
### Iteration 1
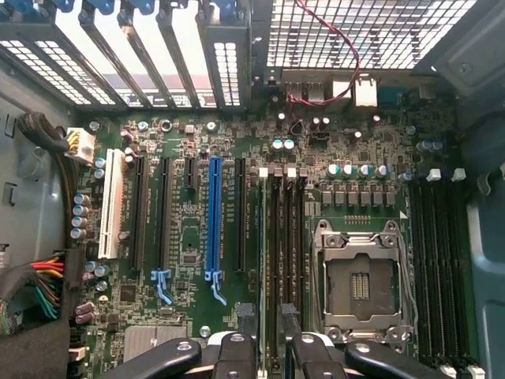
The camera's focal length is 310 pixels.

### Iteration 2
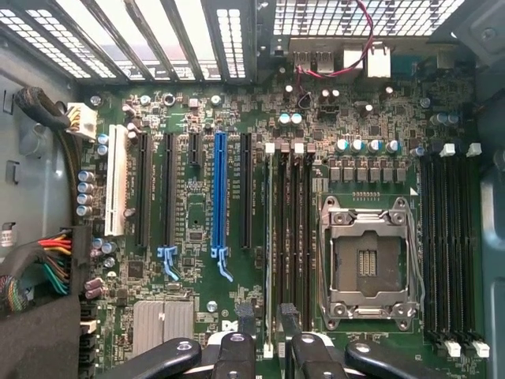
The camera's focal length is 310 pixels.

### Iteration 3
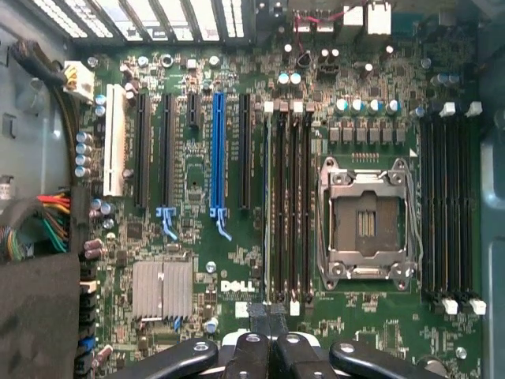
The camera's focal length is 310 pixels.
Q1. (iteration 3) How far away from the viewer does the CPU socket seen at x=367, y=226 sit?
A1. 9.6 inches

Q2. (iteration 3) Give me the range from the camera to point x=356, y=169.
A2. 9.8 inches

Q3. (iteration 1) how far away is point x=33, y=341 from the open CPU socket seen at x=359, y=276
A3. 8.9 inches

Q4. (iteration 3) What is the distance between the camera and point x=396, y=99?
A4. 9.8 inches

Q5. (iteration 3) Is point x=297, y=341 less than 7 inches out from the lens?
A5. yes

